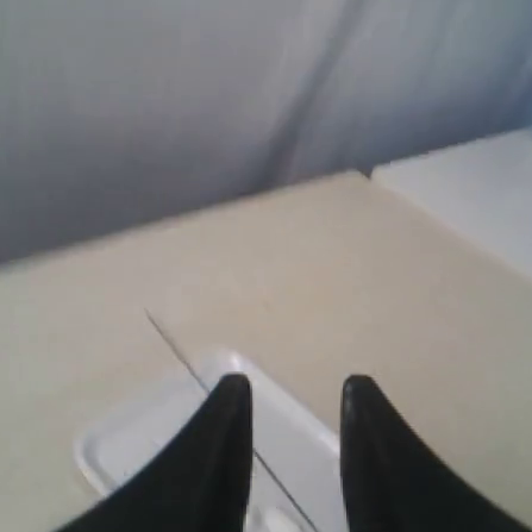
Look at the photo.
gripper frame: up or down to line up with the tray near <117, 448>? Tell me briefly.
You'd move down.
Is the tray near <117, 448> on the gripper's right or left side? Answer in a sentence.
With respect to the fingers, the tray near <117, 448> is located on the left.
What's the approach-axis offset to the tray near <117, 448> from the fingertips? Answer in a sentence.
To be level with the tray near <117, 448>, the gripper must still advance 0.292 metres.
